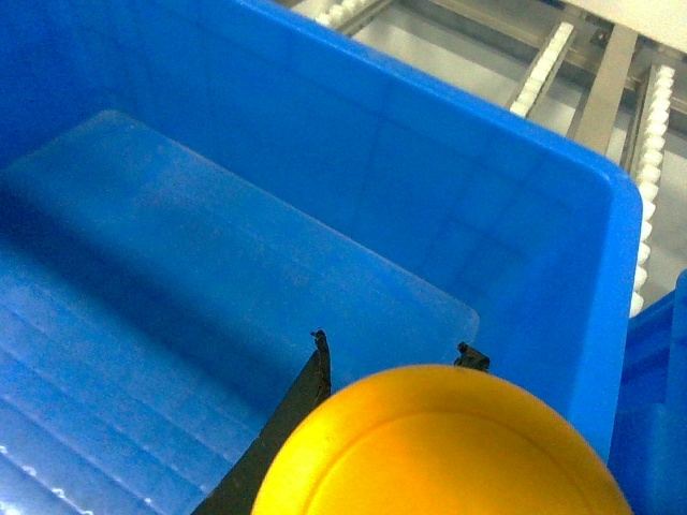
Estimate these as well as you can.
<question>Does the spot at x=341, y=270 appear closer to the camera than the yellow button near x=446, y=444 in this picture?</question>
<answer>No.</answer>
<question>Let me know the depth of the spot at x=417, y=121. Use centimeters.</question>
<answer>24.9 cm.</answer>
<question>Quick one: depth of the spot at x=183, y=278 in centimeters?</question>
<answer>32.7 cm.</answer>
